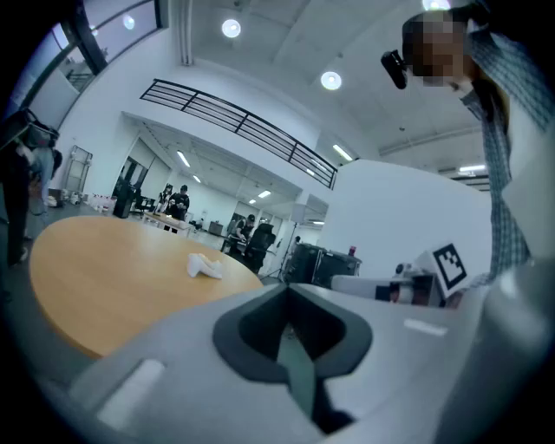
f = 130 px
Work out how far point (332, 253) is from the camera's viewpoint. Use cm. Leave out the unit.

174

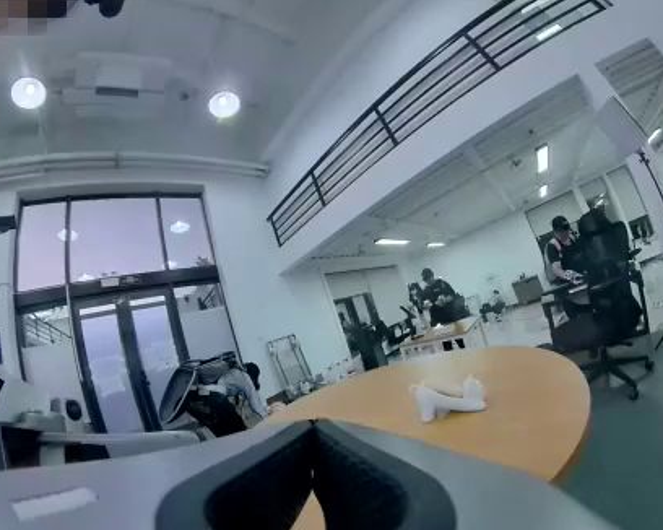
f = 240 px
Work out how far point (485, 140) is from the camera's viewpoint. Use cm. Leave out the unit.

237

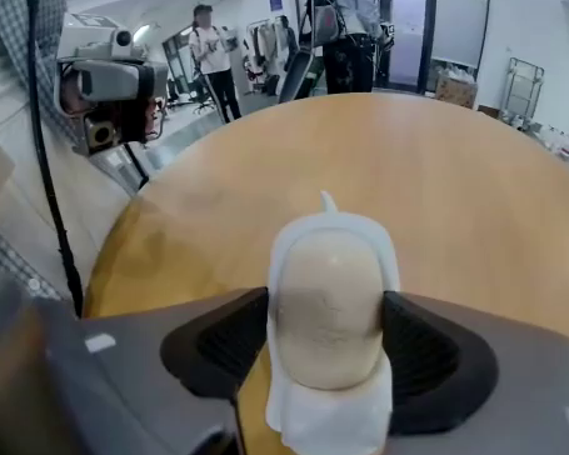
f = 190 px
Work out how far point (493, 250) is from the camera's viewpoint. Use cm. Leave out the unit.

11

